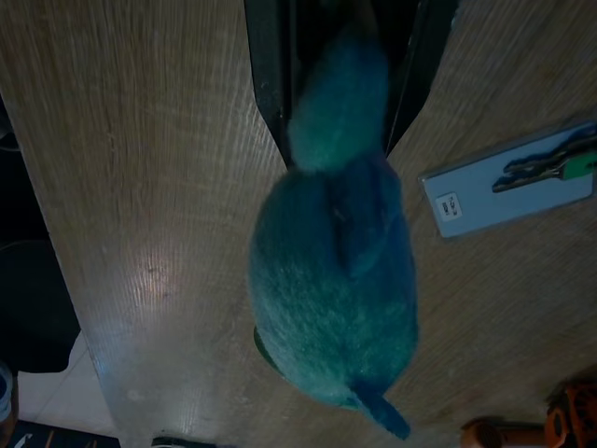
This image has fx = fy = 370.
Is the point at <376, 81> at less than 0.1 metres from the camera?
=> Yes.
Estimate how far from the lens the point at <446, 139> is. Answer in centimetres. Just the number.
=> 17.3
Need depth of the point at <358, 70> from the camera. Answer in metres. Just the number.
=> 0.063
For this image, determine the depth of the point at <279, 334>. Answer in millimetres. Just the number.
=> 81
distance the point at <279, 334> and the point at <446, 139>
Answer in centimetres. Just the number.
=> 13.5
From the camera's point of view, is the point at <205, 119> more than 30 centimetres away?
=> No.
